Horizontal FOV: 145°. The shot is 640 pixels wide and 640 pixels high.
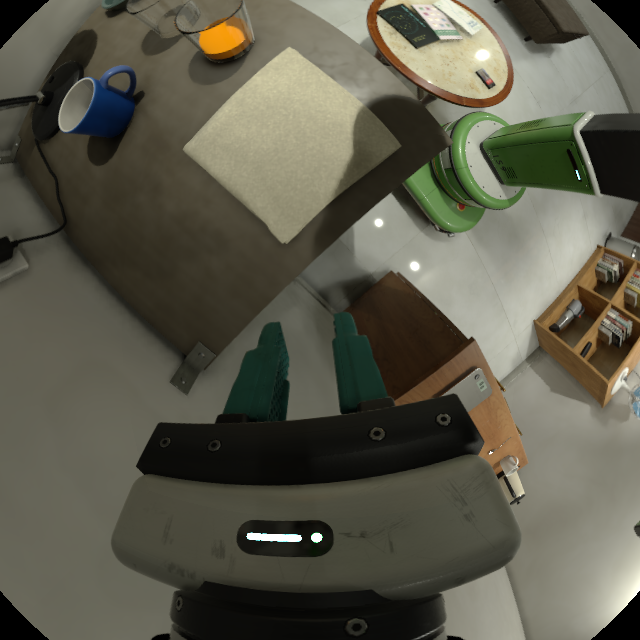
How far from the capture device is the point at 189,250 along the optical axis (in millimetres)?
312

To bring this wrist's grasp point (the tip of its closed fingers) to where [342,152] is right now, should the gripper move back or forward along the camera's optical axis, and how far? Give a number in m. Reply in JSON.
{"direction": "forward", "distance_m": 0.108}

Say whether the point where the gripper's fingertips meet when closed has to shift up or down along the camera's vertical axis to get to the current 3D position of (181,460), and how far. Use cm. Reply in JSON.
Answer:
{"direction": "down", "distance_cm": 2.7}

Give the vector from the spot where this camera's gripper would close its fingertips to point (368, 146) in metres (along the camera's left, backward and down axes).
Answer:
(-0.066, -0.104, -0.225)

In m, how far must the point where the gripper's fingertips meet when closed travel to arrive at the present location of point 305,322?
0.830

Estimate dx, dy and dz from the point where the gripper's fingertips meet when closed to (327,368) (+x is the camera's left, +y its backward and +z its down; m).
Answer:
(-0.031, -0.698, 0.155)

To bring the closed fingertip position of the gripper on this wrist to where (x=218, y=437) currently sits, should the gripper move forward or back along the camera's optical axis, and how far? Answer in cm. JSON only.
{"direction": "back", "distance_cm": 9.2}

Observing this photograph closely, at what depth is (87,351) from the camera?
0.243 metres

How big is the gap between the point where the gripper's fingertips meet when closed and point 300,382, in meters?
0.529

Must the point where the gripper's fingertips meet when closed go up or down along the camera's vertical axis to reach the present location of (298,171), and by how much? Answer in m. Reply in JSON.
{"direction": "up", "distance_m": 0.192}

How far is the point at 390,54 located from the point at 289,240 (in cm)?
88.3

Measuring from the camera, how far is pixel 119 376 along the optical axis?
0.270 meters

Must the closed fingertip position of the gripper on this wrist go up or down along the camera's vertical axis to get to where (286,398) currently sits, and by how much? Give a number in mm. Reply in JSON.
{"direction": "down", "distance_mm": 29}

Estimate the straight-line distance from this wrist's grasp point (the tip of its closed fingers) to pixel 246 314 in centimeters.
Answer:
23.0

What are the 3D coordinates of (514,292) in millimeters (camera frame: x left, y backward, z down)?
(-1367, -1403, -193)

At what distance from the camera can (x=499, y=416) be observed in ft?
2.552

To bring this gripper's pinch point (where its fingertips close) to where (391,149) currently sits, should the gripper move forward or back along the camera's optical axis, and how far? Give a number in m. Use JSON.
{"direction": "forward", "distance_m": 0.104}

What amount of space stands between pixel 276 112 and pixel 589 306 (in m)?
2.488

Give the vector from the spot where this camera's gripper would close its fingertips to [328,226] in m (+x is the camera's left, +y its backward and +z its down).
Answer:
(-0.017, -0.153, -0.130)

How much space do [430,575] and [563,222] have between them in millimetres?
2254
